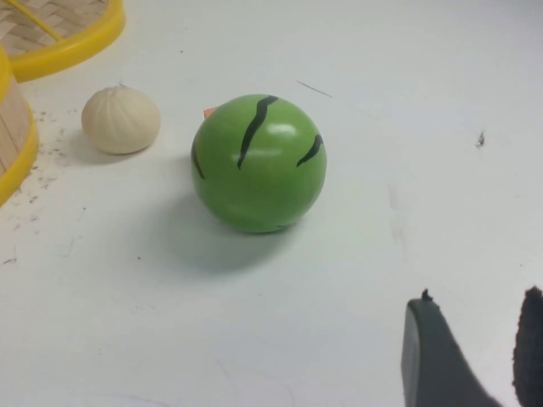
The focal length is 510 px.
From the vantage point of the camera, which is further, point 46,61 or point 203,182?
point 46,61

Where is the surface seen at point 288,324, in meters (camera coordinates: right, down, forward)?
(0.008, 0.060, 0.251)

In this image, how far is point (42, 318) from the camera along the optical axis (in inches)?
10.33

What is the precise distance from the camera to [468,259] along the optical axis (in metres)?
0.275

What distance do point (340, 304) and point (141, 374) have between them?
101 millimetres

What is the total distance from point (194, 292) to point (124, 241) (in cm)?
6.1

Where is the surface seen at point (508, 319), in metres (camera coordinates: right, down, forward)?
(0.114, 0.056, 0.246)

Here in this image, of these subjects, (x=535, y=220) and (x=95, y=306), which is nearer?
(x=95, y=306)

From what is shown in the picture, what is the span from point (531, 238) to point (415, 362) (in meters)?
0.229

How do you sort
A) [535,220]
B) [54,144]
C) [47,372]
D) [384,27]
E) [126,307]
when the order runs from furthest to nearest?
1. [384,27]
2. [54,144]
3. [535,220]
4. [126,307]
5. [47,372]

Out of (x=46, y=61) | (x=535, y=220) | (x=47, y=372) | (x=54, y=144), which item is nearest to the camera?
(x=47, y=372)

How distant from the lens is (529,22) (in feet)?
1.585

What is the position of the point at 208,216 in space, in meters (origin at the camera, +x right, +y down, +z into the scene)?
(-0.038, 0.008, 0.312)

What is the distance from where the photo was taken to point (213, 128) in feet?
0.853

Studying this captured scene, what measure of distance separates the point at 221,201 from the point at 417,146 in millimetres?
158

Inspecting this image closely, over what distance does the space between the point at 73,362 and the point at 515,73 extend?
38.3 cm

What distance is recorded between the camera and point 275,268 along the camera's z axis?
10.92 inches

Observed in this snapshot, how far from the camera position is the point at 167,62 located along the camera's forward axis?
1.534ft

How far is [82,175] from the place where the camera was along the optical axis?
35.0cm

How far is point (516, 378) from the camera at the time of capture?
10.9cm

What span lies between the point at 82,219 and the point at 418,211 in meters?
0.204

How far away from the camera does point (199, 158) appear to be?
0.262 m

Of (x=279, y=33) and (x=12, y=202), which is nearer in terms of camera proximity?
(x=12, y=202)
